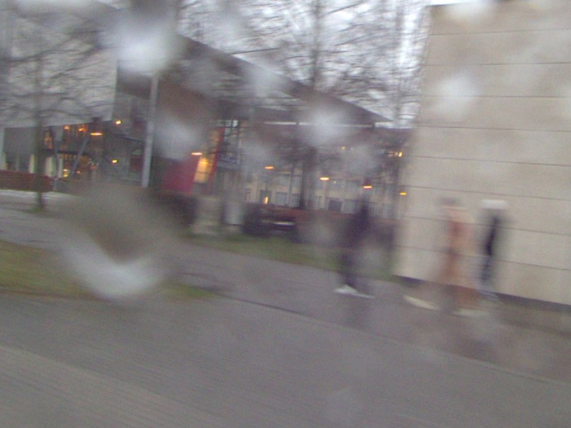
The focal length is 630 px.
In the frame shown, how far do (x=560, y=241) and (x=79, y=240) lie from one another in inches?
402

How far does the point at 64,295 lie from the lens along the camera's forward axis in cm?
773

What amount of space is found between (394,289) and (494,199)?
2.52m

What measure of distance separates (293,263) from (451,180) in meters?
4.02

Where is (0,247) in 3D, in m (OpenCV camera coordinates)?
(-4.81, 0.56, 11.21)

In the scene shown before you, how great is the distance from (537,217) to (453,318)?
341 cm

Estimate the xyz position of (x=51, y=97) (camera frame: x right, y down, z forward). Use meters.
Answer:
(-7.06, -3.41, 20.01)

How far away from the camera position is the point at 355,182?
82.8 ft

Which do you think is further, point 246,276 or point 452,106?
point 452,106

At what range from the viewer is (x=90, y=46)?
16.4 m

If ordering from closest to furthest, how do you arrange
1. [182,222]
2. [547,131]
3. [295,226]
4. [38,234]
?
[547,131] → [38,234] → [182,222] → [295,226]

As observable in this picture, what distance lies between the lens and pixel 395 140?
96.9 ft

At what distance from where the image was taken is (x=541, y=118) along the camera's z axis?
11290 mm

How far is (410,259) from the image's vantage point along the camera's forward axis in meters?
12.7

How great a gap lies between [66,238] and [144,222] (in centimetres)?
331

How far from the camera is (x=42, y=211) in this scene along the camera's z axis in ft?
68.9

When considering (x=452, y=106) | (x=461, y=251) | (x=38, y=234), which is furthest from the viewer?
(x=38, y=234)

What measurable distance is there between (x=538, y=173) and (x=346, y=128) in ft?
44.0

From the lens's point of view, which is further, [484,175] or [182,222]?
[182,222]

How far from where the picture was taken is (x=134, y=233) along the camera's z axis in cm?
1758

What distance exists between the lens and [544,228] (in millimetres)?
11131

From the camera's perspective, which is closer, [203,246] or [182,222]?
[203,246]

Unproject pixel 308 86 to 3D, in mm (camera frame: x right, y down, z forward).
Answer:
(893, -4557, 23553)
